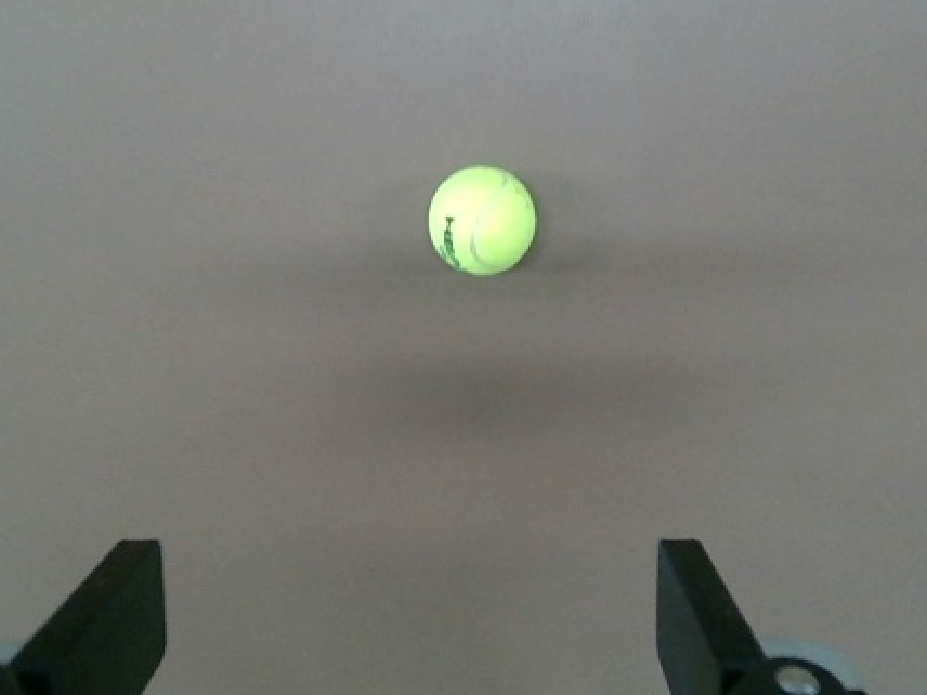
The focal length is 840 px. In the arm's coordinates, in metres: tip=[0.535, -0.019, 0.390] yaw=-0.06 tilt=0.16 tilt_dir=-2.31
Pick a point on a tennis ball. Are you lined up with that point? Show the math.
Tennis ball: pixel (481, 206)
Going straight down, the gripper lands at: (507, 219)
Gap right in the picture ~ -0.015 m
Gap up in the picture ~ 0.009 m
Picture right, in the arm's axes = (cos(yaw), sin(yaw)) = (cos(-0.06), sin(-0.06)) = (0.998, -0.060)
Picture up, in the arm's axes = (-sin(yaw), cos(yaw)) = (0.060, 0.998)
Move = gap right * picture right + gap up * picture up = -0.015 * (0.998, -0.060) + 0.009 * (0.060, 0.998) = (-0.014, 0.010) m
Target = tip + move = (0.535, -0.019) + (-0.014, 0.010) = (0.521, -0.009) m
Length of the move = sqrt((-0.014)**2 + 0.010**2) = 0.017 m
Lined up (within 0.02 m)? 0.017 < 0.02, so yes
